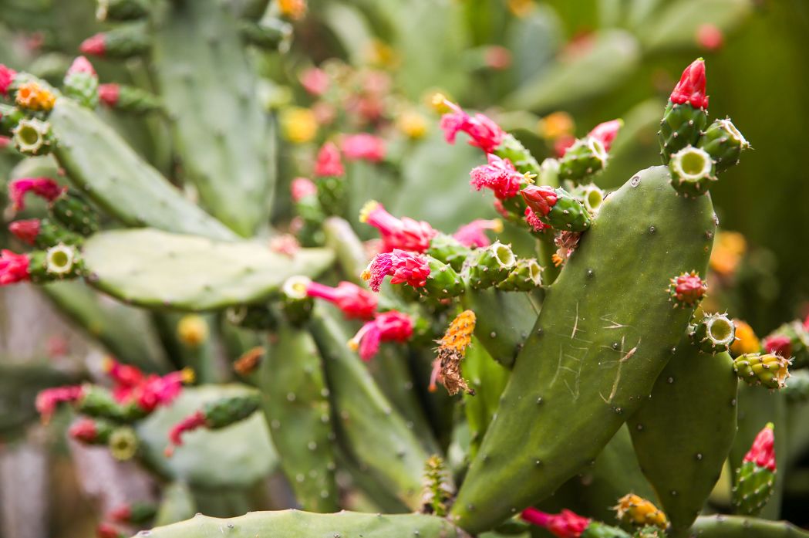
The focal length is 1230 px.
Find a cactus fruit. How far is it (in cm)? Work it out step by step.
Location: (684, 112)
Opposite edges: (666, 164), (702, 59)
Size in pixels = √((702 − 666)² + (164 − 59)²) = 111 px
Real size ≈ 5.0 cm
Distance = focal length × real size ÷ size in pixels = 1230 × 5.0 ÷ 111 = 55.4 cm
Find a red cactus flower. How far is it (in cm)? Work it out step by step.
Location: (397, 229)
Opposite edges: (360, 211), (429, 244)
Size in pixels = √((429 − 360)² + (244 − 211)²) = 76 px
Real size ≈ 4.0 cm
Distance = focal length × real size ÷ size in pixels = 1230 × 4.0 ÷ 76 = 64.7 cm
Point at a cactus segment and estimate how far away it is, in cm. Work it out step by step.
Location: (183, 272)
Opposite edges: (85, 265), (326, 267)
Size in pixels = √((326 − 85)² + (267 − 265)²) = 241 px
Real size ≈ 14.1 cm
Distance = focal length × real size ÷ size in pixels = 1230 × 14.1 ÷ 241 = 72.0 cm
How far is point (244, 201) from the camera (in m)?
0.811
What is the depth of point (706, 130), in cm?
56.8
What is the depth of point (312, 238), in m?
0.805
